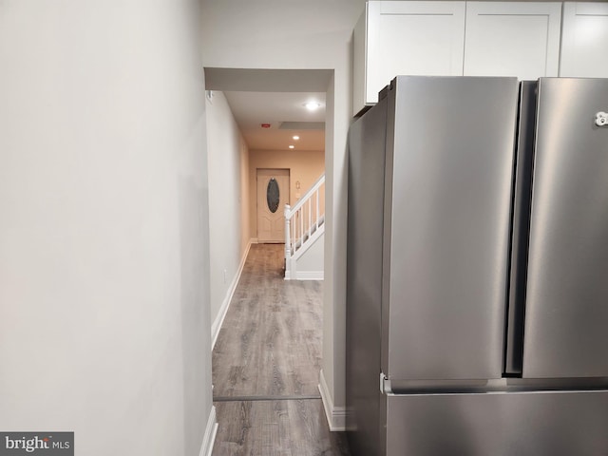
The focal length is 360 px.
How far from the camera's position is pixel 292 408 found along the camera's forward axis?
242cm

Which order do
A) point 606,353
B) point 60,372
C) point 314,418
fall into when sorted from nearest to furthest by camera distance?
point 60,372 → point 606,353 → point 314,418

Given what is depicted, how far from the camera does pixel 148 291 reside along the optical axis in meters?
1.06

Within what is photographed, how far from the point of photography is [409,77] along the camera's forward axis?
1211 mm

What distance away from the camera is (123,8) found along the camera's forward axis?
0.90m

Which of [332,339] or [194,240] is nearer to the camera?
[194,240]

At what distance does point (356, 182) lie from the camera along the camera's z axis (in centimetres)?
185

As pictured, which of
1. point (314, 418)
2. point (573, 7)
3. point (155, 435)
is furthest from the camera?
point (314, 418)

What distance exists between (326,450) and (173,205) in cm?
161

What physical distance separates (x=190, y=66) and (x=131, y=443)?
4.84ft

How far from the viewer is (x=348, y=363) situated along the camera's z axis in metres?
2.06

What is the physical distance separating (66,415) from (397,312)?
100cm

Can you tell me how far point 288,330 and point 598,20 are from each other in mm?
3268

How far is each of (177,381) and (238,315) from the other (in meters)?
2.81

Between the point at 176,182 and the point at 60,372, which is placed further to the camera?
the point at 176,182

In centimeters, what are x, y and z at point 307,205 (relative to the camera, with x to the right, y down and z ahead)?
(8, -52, 839)

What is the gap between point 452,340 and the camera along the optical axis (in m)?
1.29

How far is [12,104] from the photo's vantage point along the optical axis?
51 cm

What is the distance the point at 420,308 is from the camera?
1.29 m

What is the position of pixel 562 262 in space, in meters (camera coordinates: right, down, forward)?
(0.92, 0.12, 1.29)

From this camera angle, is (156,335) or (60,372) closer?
(60,372)

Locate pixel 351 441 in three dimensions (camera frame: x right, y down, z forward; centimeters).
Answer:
(26, 116, 197)

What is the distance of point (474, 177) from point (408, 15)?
3.03ft
